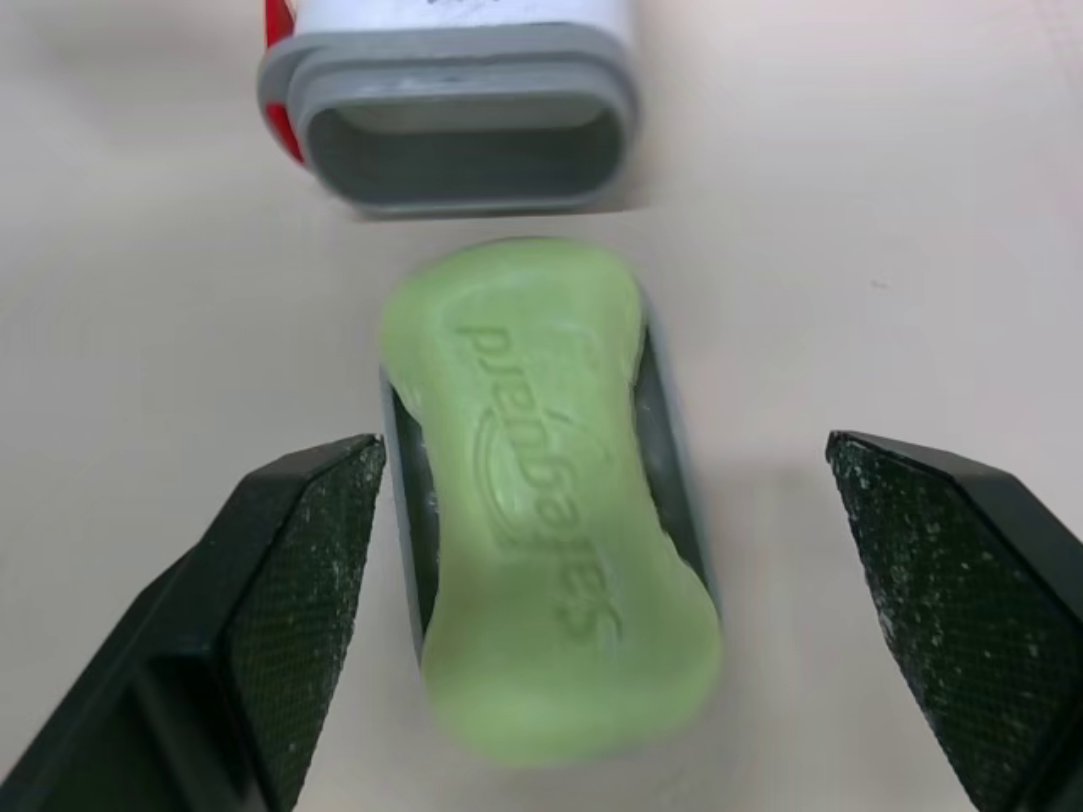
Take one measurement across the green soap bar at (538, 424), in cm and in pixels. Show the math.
True span ≈ 8.0 cm
Edge pixels: (512, 241), (586, 757)
Apparent span = sqrt((586 - 512)^2 + (757 - 241)^2) = 521 px
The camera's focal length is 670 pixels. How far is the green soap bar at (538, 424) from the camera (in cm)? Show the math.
Depth = focal length * true span / apparent span = 670 * 8.0 / 521 = 10.3 cm
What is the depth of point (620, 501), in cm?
10.1
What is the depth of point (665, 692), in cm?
9.3
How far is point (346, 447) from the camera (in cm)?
9.4
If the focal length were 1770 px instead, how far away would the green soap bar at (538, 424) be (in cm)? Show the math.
Depth = focal length * true span / apparent span = 1770 * 8.0 / 521 = 27.2 cm
